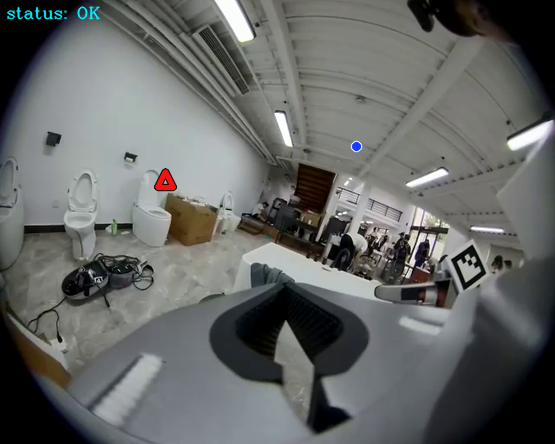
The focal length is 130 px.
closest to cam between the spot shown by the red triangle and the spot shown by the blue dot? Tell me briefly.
The spot shown by the red triangle is nearer the lens.
